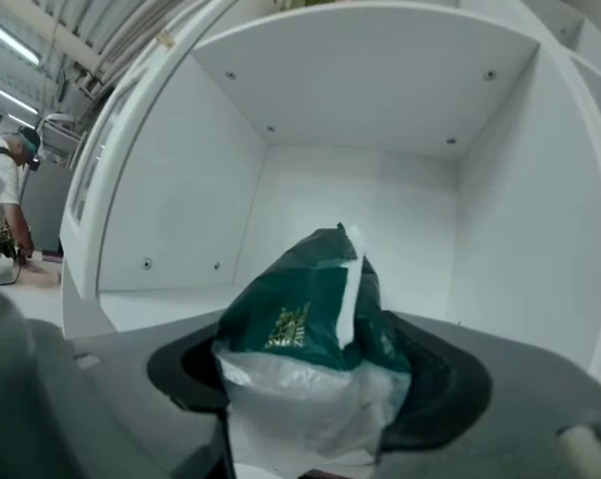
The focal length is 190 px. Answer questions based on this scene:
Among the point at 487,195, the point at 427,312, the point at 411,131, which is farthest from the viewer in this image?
the point at 427,312

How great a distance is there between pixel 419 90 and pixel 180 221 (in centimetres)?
35.6

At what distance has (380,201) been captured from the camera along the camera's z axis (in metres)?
0.306

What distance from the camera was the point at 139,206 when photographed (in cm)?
18.1

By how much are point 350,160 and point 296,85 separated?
16.9 cm

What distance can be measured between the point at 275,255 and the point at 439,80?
36.4cm

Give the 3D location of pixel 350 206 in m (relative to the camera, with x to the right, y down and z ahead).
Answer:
(0.088, -0.058, 0.321)

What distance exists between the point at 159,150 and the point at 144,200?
6.2cm

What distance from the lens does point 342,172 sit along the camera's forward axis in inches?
12.98

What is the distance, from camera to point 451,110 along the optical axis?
16.7 cm

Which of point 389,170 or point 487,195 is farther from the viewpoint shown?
point 389,170

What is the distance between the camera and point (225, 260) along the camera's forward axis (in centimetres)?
34.9

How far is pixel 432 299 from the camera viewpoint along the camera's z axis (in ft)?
0.881

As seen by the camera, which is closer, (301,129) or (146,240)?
(146,240)

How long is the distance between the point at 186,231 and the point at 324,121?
275 mm

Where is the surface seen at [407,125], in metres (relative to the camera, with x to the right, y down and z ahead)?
(0.161, -0.169, 0.225)

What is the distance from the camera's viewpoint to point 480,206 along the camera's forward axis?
0.643 feet

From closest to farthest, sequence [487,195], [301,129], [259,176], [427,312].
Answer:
[487,195]
[427,312]
[301,129]
[259,176]

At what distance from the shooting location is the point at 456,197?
0.261 meters

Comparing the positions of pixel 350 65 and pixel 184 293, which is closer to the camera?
pixel 350 65

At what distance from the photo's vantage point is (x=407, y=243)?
0.287 meters

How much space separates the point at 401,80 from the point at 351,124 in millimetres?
114

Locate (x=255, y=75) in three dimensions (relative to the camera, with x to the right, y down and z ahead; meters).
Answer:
(-0.066, -0.220, 0.198)
